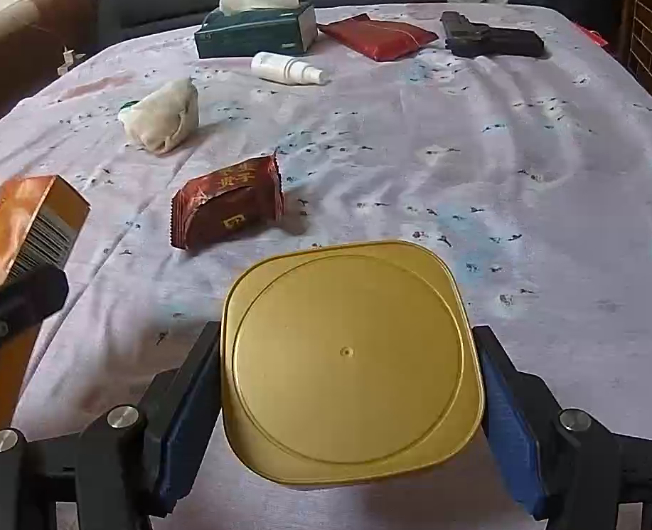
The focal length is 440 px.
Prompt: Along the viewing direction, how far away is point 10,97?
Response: about 1.314 metres

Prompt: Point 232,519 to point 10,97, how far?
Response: about 1.856 metres

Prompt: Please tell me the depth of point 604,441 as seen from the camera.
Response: about 0.065 metres

